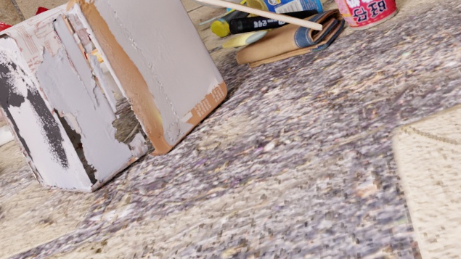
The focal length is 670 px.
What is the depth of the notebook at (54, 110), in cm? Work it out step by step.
Edges: (26, 85), (74, 124)
Real span ≈ 11.1 cm
Apparent span = √((74 - 26)² + (124 - 85)²) = 62 px
Depth = focal length × real span / apparent span = 670 × 11.1 / 62 = 120.0 cm
